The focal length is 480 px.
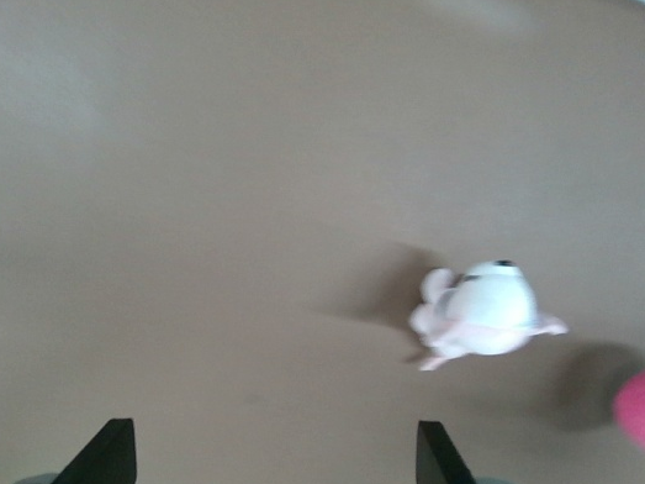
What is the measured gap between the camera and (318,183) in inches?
25.00

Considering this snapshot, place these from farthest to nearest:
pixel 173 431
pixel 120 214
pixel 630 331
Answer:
pixel 630 331
pixel 173 431
pixel 120 214

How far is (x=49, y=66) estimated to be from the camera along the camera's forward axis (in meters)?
0.559

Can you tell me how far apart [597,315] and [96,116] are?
763mm

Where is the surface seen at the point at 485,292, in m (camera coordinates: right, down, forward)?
(0.184, 0.057, 0.545)

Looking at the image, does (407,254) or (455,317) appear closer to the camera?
(455,317)

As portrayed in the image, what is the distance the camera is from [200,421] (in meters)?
0.649

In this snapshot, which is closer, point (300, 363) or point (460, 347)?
point (460, 347)

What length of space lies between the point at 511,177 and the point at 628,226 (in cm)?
21.0

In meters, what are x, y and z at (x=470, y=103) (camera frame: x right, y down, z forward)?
(0.198, -0.186, 0.658)

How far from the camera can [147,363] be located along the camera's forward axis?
62.6cm

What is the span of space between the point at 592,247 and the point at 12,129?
0.801 metres

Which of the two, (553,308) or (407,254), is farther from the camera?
(553,308)

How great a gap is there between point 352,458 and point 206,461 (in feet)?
0.701

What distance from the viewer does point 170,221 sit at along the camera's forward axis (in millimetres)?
607

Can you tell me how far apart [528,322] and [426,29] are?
390 millimetres

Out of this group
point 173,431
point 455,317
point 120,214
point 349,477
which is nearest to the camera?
point 455,317

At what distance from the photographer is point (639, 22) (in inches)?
27.05

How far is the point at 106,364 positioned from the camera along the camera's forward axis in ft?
2.021

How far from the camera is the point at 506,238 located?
69.5 cm

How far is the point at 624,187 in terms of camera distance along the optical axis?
2.359 feet

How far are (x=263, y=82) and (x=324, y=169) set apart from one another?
134 mm

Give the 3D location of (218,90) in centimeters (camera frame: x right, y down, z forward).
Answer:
(-12.9, -18.7, 59.8)
